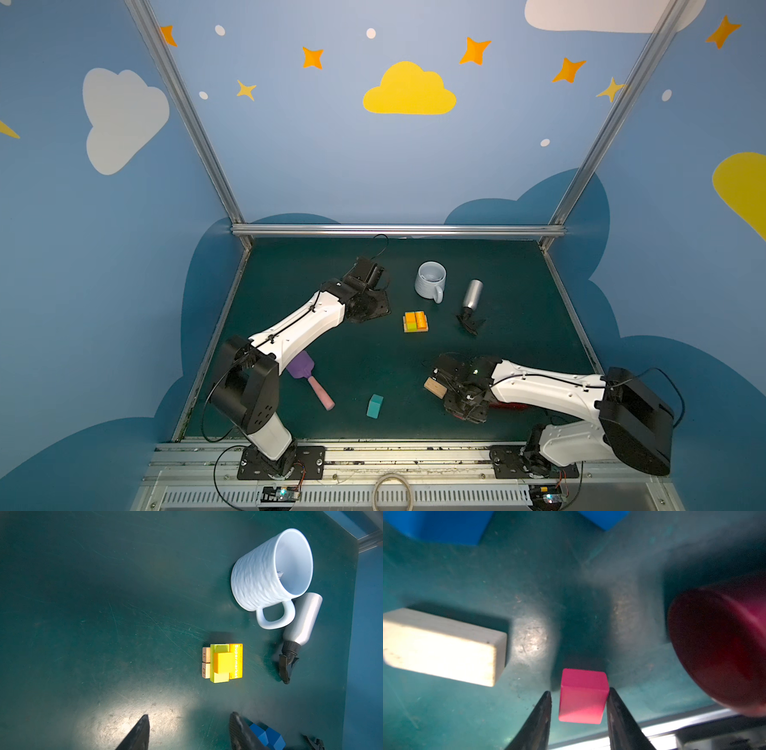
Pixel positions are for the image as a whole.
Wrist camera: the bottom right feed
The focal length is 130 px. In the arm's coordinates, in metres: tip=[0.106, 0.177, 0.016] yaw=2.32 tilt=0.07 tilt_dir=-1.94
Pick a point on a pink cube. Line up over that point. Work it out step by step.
Pink cube: at (583, 695)
Going straight down, the gripper lands at: (573, 697)
Offset right in the picture ~ 0.006 m
Offset up in the picture ~ 0.008 m
Picture right, in the arm's axes = (cos(yaw), sin(yaw)) = (cos(2.32), sin(2.32)) = (-0.681, 0.732)
Picture up, in the arm's axes = (-sin(yaw), cos(yaw)) = (-0.732, -0.681)
Move = offset right * picture right + offset up * picture up = 0.006 * (-0.681, 0.732) + 0.008 * (-0.732, -0.681) = (-0.010, -0.001) m
Target = tip + move = (0.106, 0.177) + (-0.010, -0.001) = (0.096, 0.176) m
Length of the move = sqrt((-0.010)**2 + (-0.001)**2) = 0.010 m
Already lined up (within 0.02 m)? 0.010 < 0.02, so yes
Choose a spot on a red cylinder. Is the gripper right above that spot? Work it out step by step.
Red cylinder: at (723, 645)
Going straight down, the gripper lands at: (573, 697)
Offset right in the picture ~ 0.053 m
Offset up in the picture ~ 0.057 m
Picture right, in the arm's axes = (cos(yaw), sin(yaw)) = (cos(2.32), sin(2.32)) = (-0.681, 0.732)
Picture up, in the arm's axes = (-sin(yaw), cos(yaw)) = (-0.732, -0.681)
Move = offset right * picture right + offset up * picture up = 0.053 * (-0.681, 0.732) + 0.057 * (-0.732, -0.681) = (-0.078, 0.000) m
Target = tip + move = (0.106, 0.177) + (-0.078, 0.000) = (0.028, 0.177) m
Length of the move = sqrt((-0.078)**2 + 0.000**2) = 0.078 m
Lined up (within 0.02 m)? 0.078 >= 0.02, so no
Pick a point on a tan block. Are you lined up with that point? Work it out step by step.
Tan block: at (443, 647)
Going straight down, the gripper lands at: (573, 697)
Offset right in the picture ~ -0.068 m
Offset up in the picture ~ 0.043 m
Picture right, in the arm's axes = (cos(yaw), sin(yaw)) = (cos(2.32), sin(2.32)) = (-0.681, 0.732)
Picture up, in the arm's axes = (-sin(yaw), cos(yaw)) = (-0.732, -0.681)
Move = offset right * picture right + offset up * picture up = -0.068 * (-0.681, 0.732) + 0.043 * (-0.732, -0.681) = (0.015, -0.079) m
Target = tip + move = (0.106, 0.177) + (0.015, -0.079) = (0.121, 0.098) m
Length of the move = sqrt(0.015**2 + (-0.079)**2) = 0.080 m
Lined up (within 0.02 m)? 0.080 >= 0.02, so no
